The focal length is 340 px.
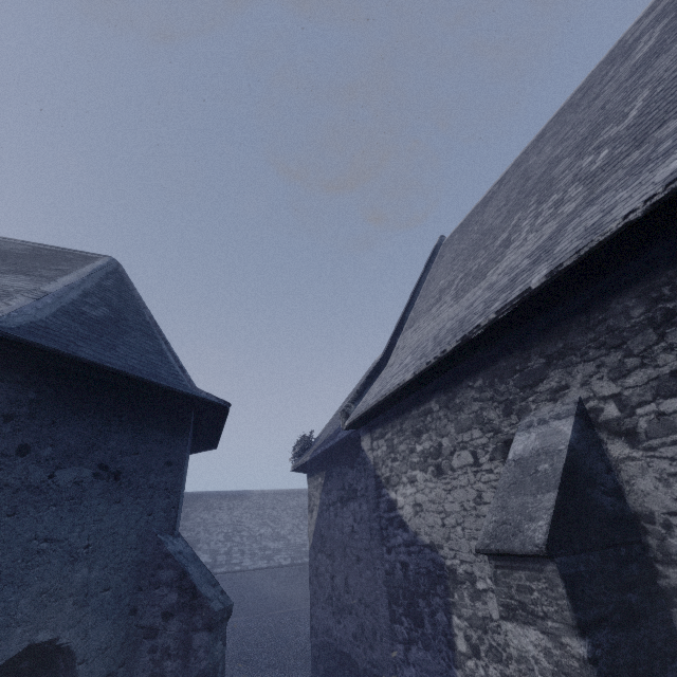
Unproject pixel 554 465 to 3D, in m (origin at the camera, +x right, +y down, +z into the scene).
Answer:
(1.76, 1.04, 2.75)

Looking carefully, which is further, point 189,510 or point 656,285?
point 189,510

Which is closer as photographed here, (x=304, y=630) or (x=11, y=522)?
(x=11, y=522)

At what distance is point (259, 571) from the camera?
86.2 feet

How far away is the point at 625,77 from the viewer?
17.5 ft

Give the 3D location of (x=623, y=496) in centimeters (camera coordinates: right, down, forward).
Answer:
(232, 129, 275)

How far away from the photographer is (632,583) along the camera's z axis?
95.0 inches

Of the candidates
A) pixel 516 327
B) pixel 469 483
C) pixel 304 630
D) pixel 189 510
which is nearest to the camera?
pixel 516 327

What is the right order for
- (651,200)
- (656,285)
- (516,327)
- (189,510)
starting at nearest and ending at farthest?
(651,200) → (656,285) → (516,327) → (189,510)

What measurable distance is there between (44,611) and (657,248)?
24.2ft

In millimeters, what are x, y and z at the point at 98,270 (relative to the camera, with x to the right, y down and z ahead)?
(-5599, -1594, 7910)

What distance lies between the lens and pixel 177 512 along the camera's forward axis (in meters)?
5.80

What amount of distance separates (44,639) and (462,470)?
5389 mm

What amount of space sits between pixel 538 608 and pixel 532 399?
1916 mm

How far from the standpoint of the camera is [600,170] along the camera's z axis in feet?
13.8

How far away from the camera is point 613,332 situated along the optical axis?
2.99 meters

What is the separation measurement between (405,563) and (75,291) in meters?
7.60

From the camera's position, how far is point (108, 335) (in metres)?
6.09

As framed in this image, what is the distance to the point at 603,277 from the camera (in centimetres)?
312

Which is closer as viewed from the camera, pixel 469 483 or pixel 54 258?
pixel 469 483

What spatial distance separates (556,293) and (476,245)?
14.6 ft

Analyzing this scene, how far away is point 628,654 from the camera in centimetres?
215

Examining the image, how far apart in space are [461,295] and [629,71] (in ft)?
13.8
